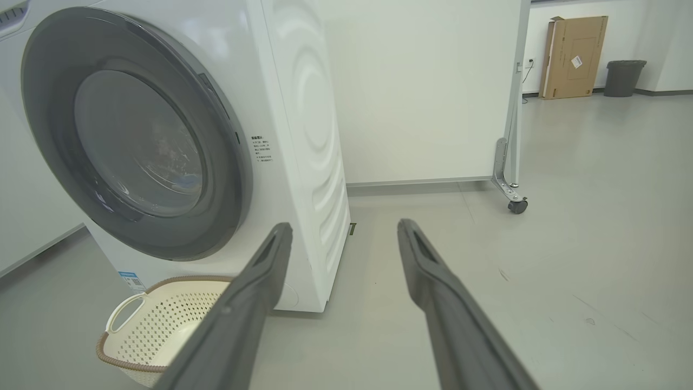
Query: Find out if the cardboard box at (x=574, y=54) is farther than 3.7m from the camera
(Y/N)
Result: N
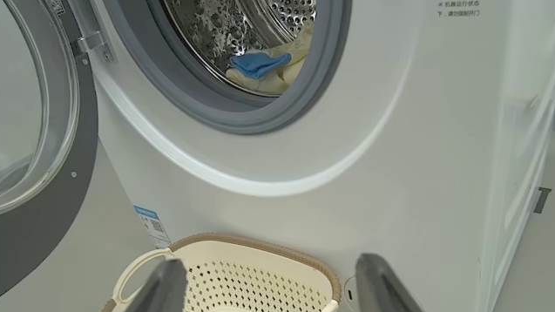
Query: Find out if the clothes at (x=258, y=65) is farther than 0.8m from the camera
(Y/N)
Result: N
